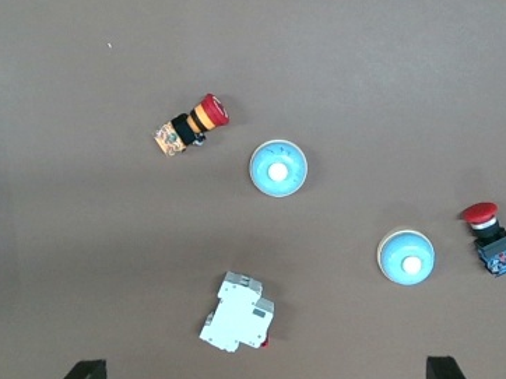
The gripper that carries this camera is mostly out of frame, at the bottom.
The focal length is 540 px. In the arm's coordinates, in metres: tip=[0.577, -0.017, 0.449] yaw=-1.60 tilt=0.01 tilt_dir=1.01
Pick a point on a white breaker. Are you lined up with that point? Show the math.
White breaker: pixel (239, 313)
Where the gripper would land: (291, 183)
Offset right in the picture ≈ -0.060 m
Offset up in the picture ≈ -0.144 m
Picture right, in the arm's axes = (cos(yaw), sin(yaw)) = (cos(-1.60), sin(-1.60)) = (-0.029, -1.000)
Picture up, in the arm's axes = (-sin(yaw), cos(yaw)) = (1.000, -0.029)
Move = offset right * picture right + offset up * picture up = -0.060 * (-0.029, -1.000) + (-0.144) * (1.000, -0.029) = (-0.142, 0.064) m
Goal = tip + move = (0.577, -0.017) + (-0.142, 0.064) = (0.435, 0.047) m
Length of the move = sqrt((-0.142)^2 + 0.064^2) = 0.156 m
Lined up (within 0.02 m)? 0.156 >= 0.02, so no
